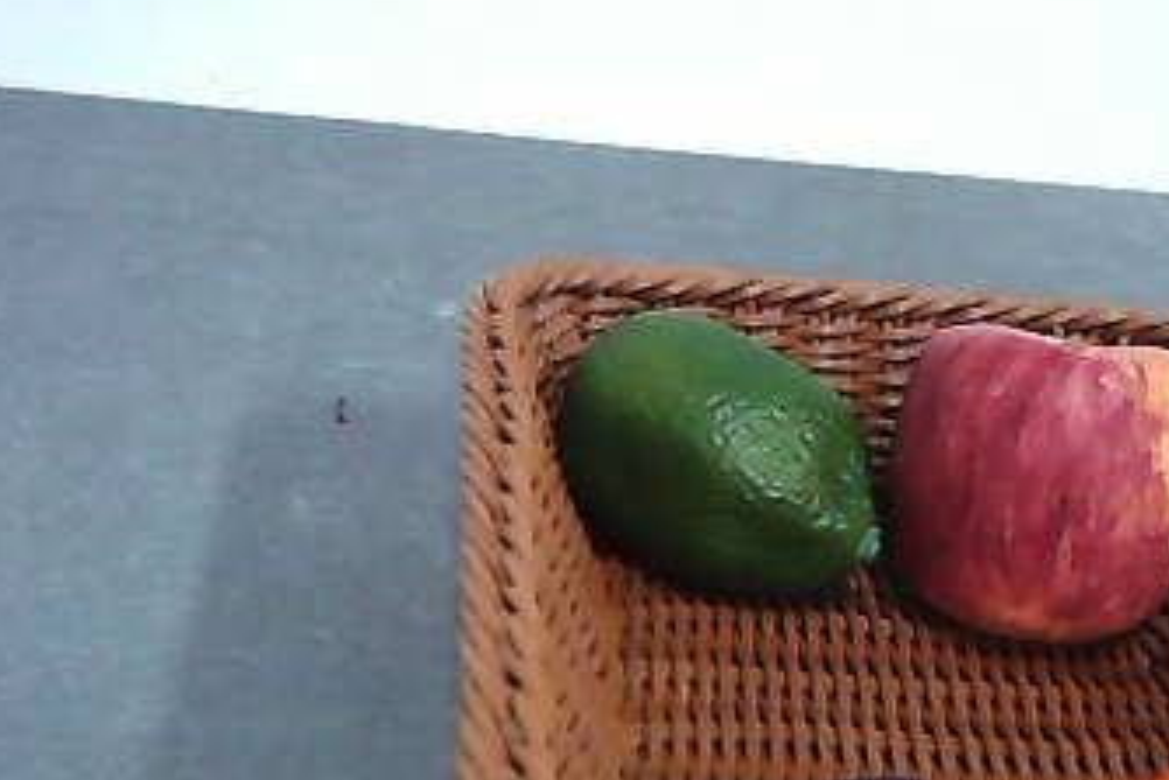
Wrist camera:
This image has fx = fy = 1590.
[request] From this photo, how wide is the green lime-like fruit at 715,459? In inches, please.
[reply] About 2.2 inches, judging by the image.
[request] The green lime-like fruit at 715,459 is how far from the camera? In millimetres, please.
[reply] Around 348 millimetres.
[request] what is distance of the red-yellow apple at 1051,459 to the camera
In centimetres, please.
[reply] Looks like 33.5 centimetres.
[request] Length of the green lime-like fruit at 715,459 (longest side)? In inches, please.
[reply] 3.2 inches or so.
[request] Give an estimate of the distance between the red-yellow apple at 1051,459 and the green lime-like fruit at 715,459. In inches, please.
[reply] roughly 2.8 inches
